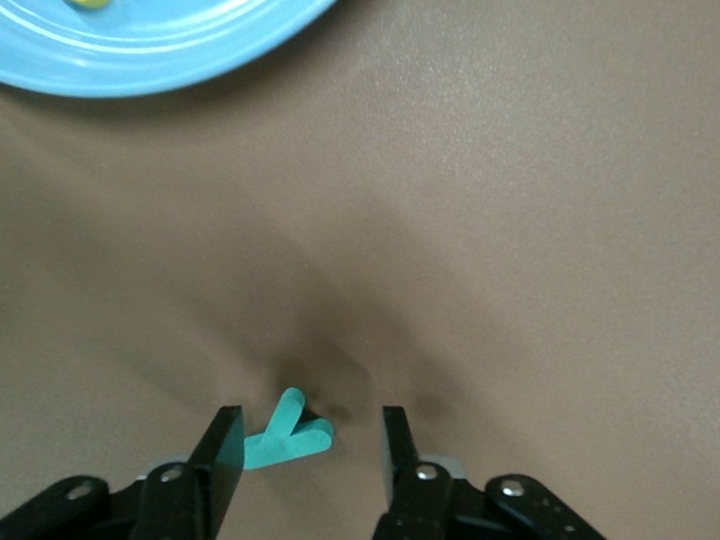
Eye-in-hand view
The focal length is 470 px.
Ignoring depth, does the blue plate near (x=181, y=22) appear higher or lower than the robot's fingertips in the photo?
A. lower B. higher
B
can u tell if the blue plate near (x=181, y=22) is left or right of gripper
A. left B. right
A
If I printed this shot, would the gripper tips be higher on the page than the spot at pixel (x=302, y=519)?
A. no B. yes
B
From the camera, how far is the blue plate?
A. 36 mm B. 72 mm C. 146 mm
C
